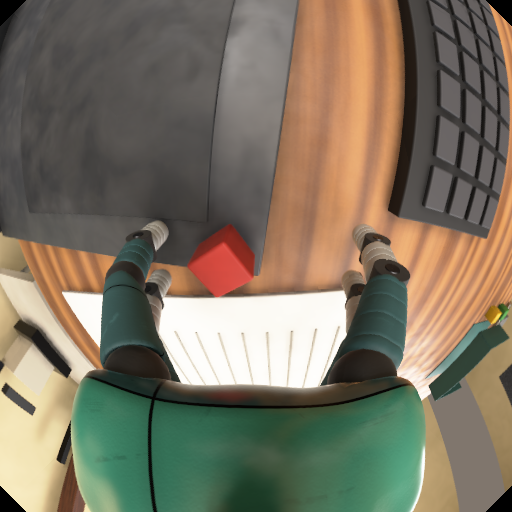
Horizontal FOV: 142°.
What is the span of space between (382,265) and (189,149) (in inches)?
4.74

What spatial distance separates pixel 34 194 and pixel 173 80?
182 millimetres

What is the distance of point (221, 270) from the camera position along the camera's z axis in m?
0.119

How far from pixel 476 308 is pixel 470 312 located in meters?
0.019

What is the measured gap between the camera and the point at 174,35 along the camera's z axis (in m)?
0.068

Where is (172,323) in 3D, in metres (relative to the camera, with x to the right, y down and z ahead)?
(-0.092, 0.074, 0.207)

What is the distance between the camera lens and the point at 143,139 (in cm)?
10.4

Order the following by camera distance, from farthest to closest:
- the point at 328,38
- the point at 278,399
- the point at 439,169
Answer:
1. the point at 439,169
2. the point at 328,38
3. the point at 278,399

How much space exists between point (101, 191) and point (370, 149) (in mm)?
203

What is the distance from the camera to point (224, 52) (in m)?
0.079

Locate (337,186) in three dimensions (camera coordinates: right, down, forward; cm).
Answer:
(6.0, -5.1, 13.8)

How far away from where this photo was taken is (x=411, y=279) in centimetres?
17.9

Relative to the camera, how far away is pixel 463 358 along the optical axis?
0.237m

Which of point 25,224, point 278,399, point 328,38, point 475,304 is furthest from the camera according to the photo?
point 475,304

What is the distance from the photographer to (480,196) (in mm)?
104

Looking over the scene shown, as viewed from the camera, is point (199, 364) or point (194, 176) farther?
point (199, 364)

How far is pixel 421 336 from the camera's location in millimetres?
234

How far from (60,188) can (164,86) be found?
0.414 ft

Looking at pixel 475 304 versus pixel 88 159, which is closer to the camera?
pixel 88 159

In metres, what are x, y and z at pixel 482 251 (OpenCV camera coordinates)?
(0.304, -0.006, 0.157)

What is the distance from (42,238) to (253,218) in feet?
0.785

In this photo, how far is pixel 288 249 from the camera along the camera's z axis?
0.543ft

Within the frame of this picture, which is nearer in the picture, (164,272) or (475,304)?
(164,272)
